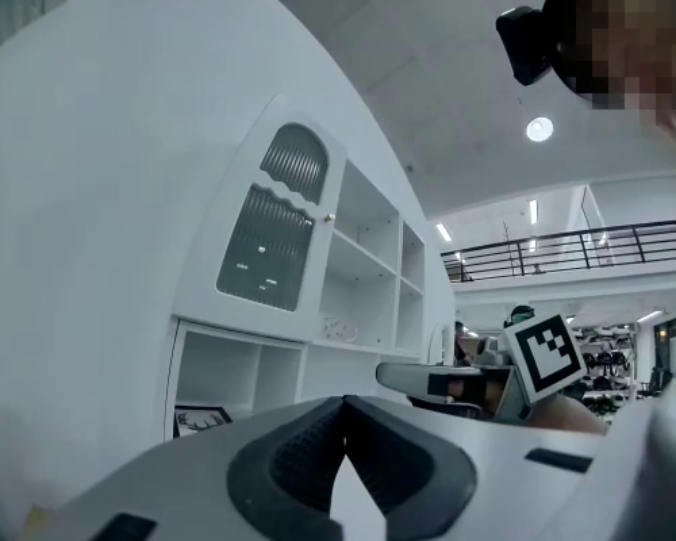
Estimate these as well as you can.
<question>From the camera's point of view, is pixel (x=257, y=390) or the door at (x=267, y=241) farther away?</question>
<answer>Pixel (x=257, y=390).</answer>
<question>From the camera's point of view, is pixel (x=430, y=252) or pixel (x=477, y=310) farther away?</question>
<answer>Pixel (x=477, y=310).</answer>
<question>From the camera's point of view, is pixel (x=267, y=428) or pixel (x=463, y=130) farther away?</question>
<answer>Pixel (x=463, y=130).</answer>
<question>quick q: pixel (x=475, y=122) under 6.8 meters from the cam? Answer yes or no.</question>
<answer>Yes.</answer>
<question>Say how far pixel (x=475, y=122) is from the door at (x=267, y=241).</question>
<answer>5.52 meters.</answer>
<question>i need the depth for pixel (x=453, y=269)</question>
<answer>4.43 meters.</answer>
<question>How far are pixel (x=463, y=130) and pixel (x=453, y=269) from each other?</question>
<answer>3.24 meters.</answer>
